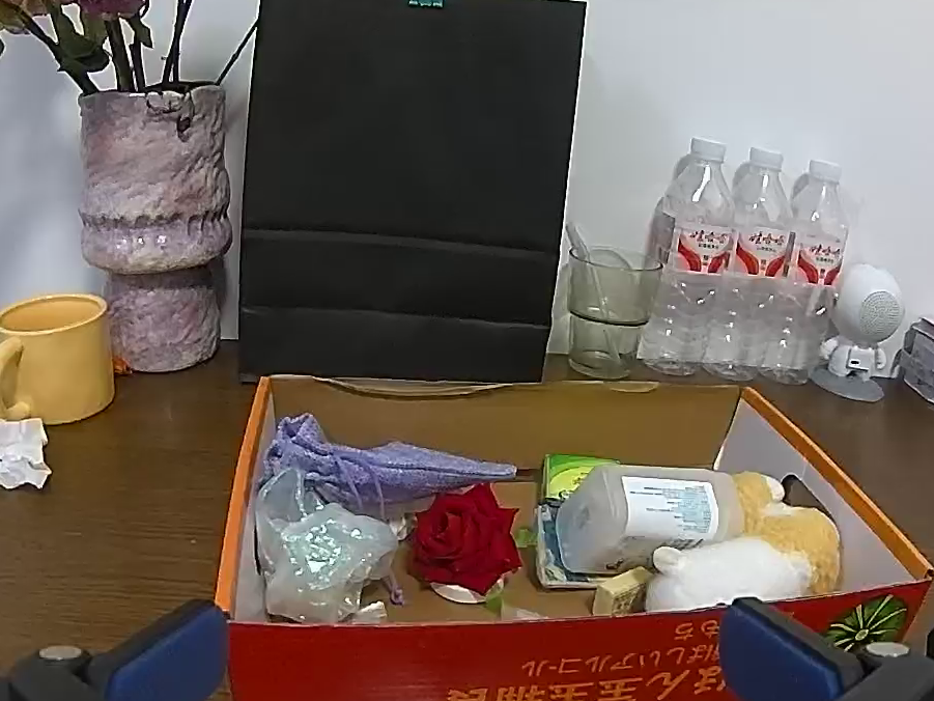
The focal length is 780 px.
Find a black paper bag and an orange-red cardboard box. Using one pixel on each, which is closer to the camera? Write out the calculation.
Black paper bag: at (405, 187), depth ≈ 58.2 cm
Orange-red cardboard box: at (583, 678), depth ≈ 30.9 cm
Compare the depths: 30.9 < 58.2
Closer to the camera: orange-red cardboard box
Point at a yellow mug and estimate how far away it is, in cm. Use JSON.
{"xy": [49, 361], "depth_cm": 51.0}
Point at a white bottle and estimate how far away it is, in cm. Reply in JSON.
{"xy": [650, 510], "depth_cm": 37.9}
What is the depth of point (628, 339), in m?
0.703
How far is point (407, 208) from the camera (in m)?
0.589
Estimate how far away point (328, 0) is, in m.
0.522
